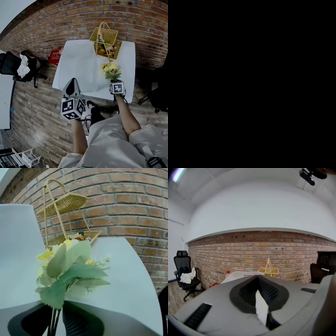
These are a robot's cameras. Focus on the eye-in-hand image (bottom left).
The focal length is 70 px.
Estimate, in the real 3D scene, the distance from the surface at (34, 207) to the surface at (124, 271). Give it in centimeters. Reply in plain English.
The real-world distance between the surface at (34, 207) and the surface at (124, 271) is approximately 66.9cm.
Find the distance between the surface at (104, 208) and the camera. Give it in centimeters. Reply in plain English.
Along the camera's viewing axis, the surface at (104, 208) is 39.0cm out.
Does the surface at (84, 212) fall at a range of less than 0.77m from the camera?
Yes
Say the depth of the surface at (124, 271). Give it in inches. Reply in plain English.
The range from the camera to the surface at (124, 271) is 8.2in.
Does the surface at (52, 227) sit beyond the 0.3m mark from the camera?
Yes
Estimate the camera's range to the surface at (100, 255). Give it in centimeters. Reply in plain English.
The surface at (100, 255) lies at roughly 29.2cm from the camera.
